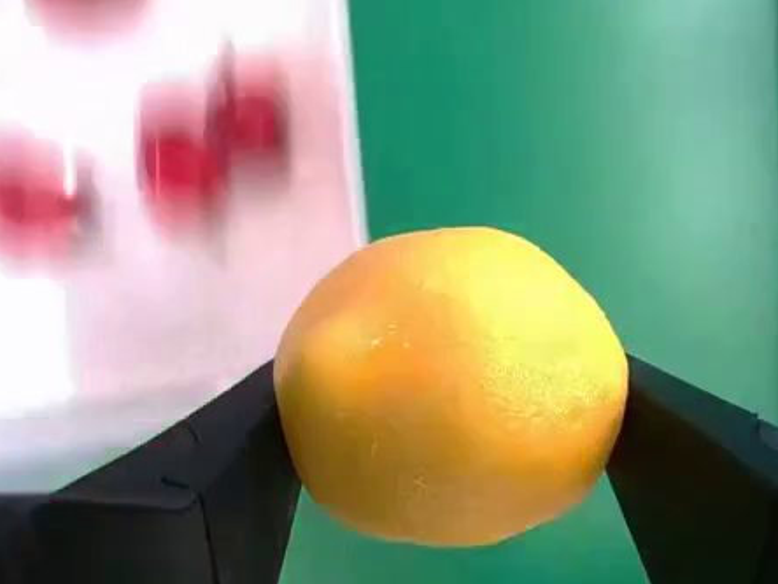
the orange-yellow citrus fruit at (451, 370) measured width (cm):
5.3
